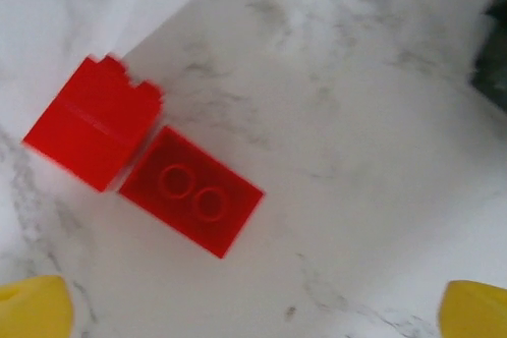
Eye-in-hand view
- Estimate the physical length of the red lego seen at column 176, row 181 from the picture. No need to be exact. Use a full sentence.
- Judging from the image, the red lego seen at column 176, row 181 is about 5 cm long.
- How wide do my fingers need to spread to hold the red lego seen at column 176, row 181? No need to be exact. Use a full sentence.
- The width across the red lego seen at column 176, row 181 works out to 3 cm.
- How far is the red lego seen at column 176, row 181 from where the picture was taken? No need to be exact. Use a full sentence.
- The estimated depth of the red lego seen at column 176, row 181 from the camera is 16 cm.
